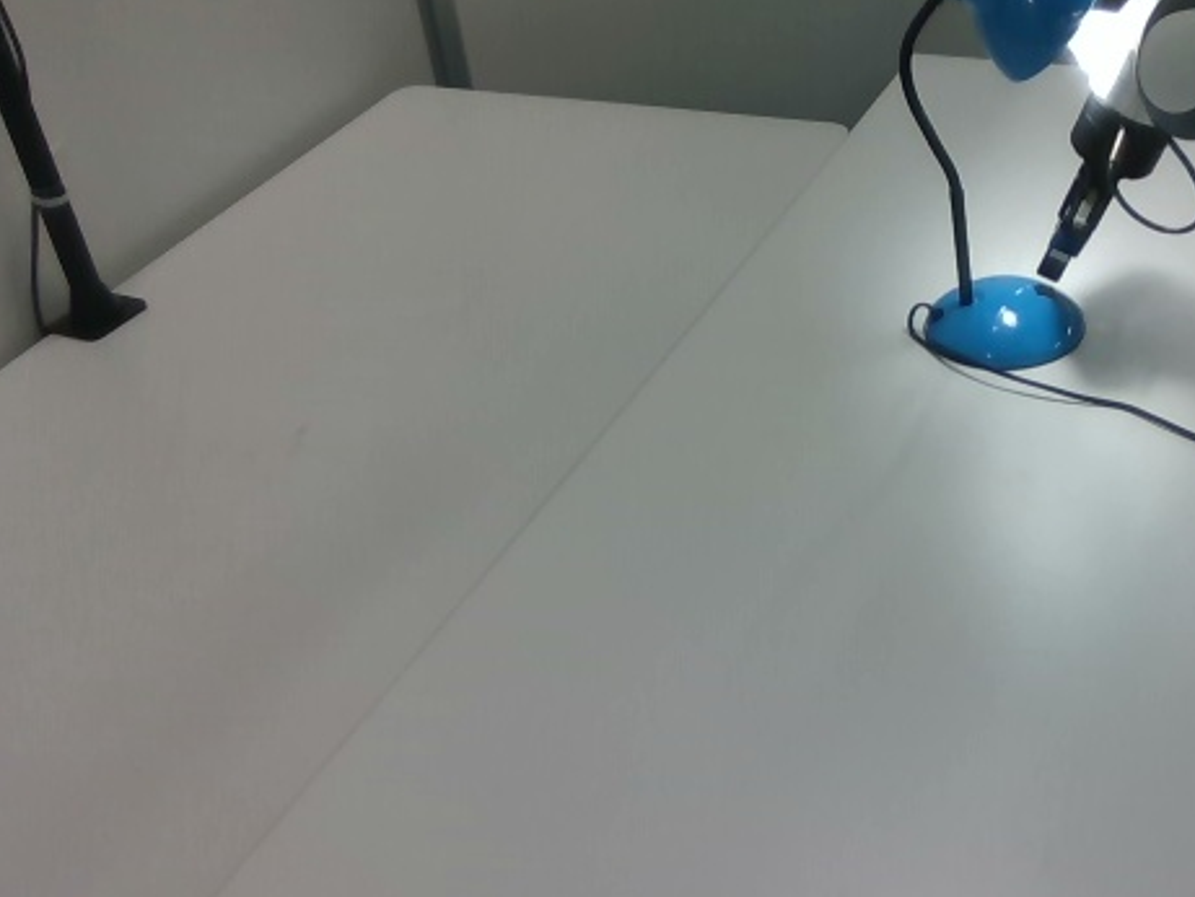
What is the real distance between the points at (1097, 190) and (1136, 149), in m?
0.048
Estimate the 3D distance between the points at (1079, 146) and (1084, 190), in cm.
3.5
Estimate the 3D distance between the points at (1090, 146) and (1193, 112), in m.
0.189
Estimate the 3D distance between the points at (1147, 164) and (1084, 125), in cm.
5.9
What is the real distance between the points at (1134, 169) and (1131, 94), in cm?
7.1
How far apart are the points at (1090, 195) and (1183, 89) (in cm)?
21.5
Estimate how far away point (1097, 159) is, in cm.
126.2
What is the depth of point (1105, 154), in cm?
125.7
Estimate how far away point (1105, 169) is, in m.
1.264
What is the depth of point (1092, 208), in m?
1.289
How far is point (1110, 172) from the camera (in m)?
1.264
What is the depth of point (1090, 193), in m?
1.280
